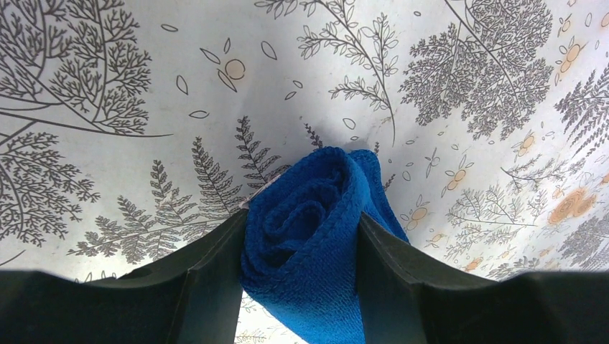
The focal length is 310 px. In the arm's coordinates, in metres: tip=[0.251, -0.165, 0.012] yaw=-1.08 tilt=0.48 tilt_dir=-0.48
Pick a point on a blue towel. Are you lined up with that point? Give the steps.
Blue towel: at (305, 211)
Going straight down, the gripper lands at: (300, 215)
Gap right in the picture ≈ -0.002 m
Gap up in the picture ≈ 0.013 m
Picture right, in the arm's axes = (cos(yaw), sin(yaw)) = (cos(-1.08), sin(-1.08)) = (0.471, -0.882)
Picture up, in the arm's axes = (-sin(yaw), cos(yaw)) = (0.882, 0.471)
Move = gap right * picture right + gap up * picture up = -0.002 * (0.471, -0.882) + 0.013 * (0.882, 0.471) = (0.011, 0.008) m
New position = tip + move = (0.251, -0.165) + (0.011, 0.008) = (0.262, -0.157) m
Length of the move = sqrt(0.011^2 + 0.008^2) = 0.014 m
Lined up (within 0.02 m)? 0.014 < 0.02, so yes
